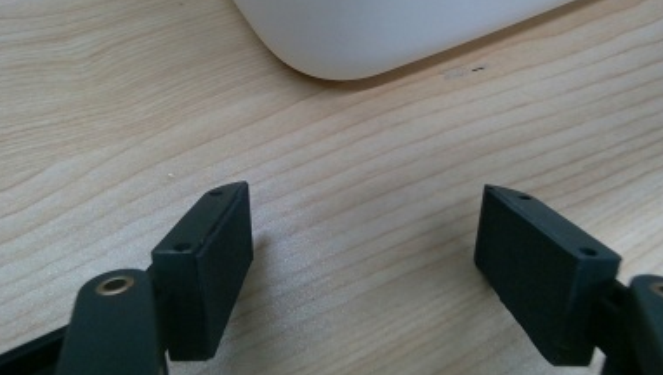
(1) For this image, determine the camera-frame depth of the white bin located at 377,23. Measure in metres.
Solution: 0.112
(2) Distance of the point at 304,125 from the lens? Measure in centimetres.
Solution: 13.2
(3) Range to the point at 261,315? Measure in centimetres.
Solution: 10.2
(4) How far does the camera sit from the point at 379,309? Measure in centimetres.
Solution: 10.3
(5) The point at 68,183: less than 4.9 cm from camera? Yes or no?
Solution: No
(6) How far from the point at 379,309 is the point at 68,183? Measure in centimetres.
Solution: 10.4
